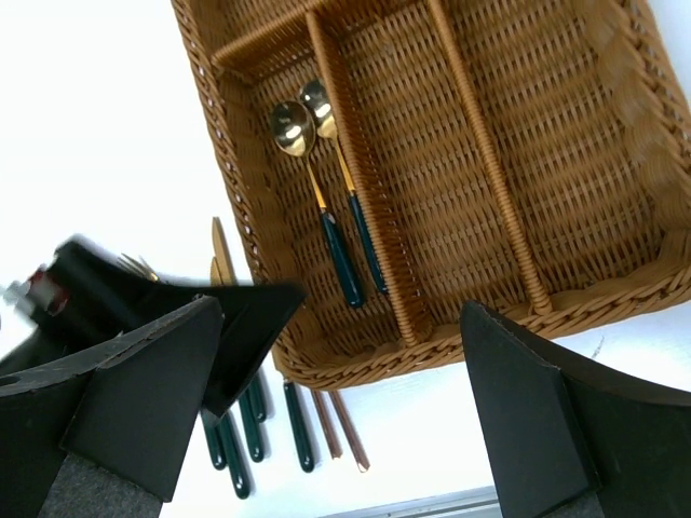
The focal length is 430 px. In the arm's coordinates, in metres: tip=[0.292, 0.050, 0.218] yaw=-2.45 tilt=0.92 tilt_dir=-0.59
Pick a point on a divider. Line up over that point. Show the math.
Divider: at (538, 296)
Where the gripper would land: (437, 279)
Offset right in the picture: about 0.071 m
Offset up in the picture: about -0.005 m
Picture right, in the arm's axes = (cos(yaw), sin(yaw)) = (cos(-2.45), sin(-2.45)) = (-0.770, -0.638)
Picture up, in the arm's axes = (-sin(yaw), cos(yaw)) = (0.638, -0.770)
Move = offset right * picture right + offset up * picture up = 0.071 * (-0.770, -0.638) + (-0.005) * (0.638, -0.770) = (-0.058, -0.041) m
Goal = tip + move = (0.292, 0.050) + (-0.058, -0.041) = (0.234, 0.009) m
Length of the move = sqrt((-0.058)^2 + (-0.041)^2) = 0.071 m
Lined up before the move (within 0.02 m)? 0.071 >= 0.02, so no
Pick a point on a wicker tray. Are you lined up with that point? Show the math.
Wicker tray: at (514, 130)
Where the gripper would land: (437, 279)
Offset right in the picture: about 0.056 m
Offset up in the picture: about 0.110 m
Picture right, in the arm's axes = (cos(yaw), sin(yaw)) = (cos(-2.45), sin(-2.45)) = (-0.770, -0.638)
Picture up, in the arm's axes = (-sin(yaw), cos(yaw)) = (0.638, -0.770)
Move = offset right * picture right + offset up * picture up = 0.056 * (-0.770, -0.638) + 0.110 * (0.638, -0.770) = (0.027, -0.120) m
Goal = tip + move = (0.292, 0.050) + (0.027, -0.120) = (0.319, -0.070) m
Length of the move = sqrt(0.027^2 + (-0.120)^2) = 0.123 m
Lined up (within 0.02 m)? 0.123 >= 0.02, so no
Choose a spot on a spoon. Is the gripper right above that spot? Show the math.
Spoon: at (294, 132)
Where the gripper would land: (437, 279)
Offset right in the picture: about -0.111 m
Offset up in the picture: about 0.118 m
Picture right, in the arm's axes = (cos(yaw), sin(yaw)) = (cos(-2.45), sin(-2.45)) = (-0.770, -0.638)
Picture up, in the arm's axes = (-sin(yaw), cos(yaw)) = (0.638, -0.770)
Move = offset right * picture right + offset up * picture up = -0.111 * (-0.770, -0.638) + 0.118 * (0.638, -0.770) = (0.161, -0.020) m
Goal = tip + move = (0.292, 0.050) + (0.161, -0.020) = (0.453, 0.030) m
Length of the move = sqrt(0.161^2 + (-0.020)^2) = 0.162 m
Lined up (within 0.02 m)? 0.162 >= 0.02, so no
